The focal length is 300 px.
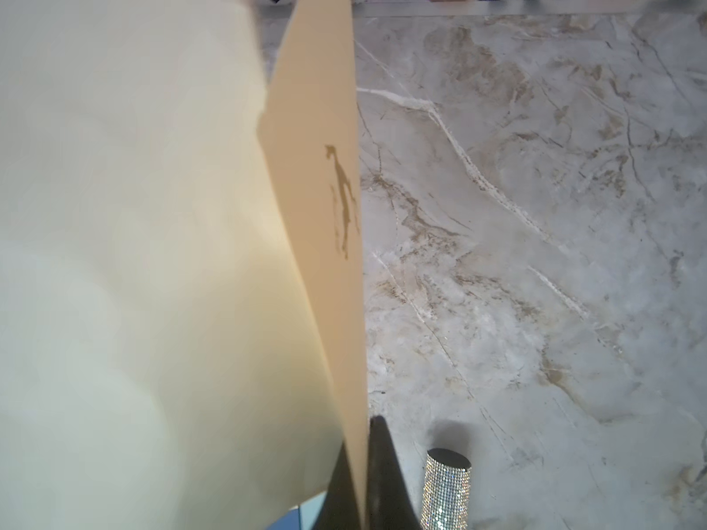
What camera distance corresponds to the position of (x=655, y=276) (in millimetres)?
267

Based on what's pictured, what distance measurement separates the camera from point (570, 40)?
0.32 meters

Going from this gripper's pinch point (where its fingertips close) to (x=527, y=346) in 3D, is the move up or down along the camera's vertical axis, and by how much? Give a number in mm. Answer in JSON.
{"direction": "down", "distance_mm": 23}

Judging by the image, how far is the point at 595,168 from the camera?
291 millimetres

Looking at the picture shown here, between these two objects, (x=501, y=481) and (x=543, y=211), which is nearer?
(x=501, y=481)

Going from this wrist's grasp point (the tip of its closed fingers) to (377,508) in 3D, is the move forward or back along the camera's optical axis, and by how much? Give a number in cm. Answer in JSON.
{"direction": "back", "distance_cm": 3.4}

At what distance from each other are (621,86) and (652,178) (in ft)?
0.33

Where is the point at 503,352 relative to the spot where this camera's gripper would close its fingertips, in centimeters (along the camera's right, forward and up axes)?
(14.1, 18.6, -2.9)

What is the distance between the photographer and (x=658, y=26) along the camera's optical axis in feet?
0.99

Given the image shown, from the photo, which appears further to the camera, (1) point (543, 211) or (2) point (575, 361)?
(1) point (543, 211)

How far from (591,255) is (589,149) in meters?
0.11

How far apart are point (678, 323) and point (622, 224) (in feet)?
0.32

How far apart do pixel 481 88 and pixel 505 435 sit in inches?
13.37

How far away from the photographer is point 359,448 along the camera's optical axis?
7.7 cm

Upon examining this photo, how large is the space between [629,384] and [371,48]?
42.9 cm

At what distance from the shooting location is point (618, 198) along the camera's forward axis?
28.3 centimetres

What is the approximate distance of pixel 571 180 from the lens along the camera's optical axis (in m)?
0.29

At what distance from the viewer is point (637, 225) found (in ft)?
0.91

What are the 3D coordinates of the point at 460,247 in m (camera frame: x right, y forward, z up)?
(0.112, 0.304, 0.017)

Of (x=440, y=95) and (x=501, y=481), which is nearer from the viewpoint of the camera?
(x=501, y=481)

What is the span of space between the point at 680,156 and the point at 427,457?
0.37 m

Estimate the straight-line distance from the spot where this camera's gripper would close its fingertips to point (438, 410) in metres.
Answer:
0.22

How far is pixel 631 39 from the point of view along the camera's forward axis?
30.5 cm

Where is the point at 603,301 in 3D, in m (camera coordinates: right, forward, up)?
(0.241, 0.272, -0.033)

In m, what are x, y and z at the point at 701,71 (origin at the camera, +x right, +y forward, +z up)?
(0.362, 0.287, 0.187)
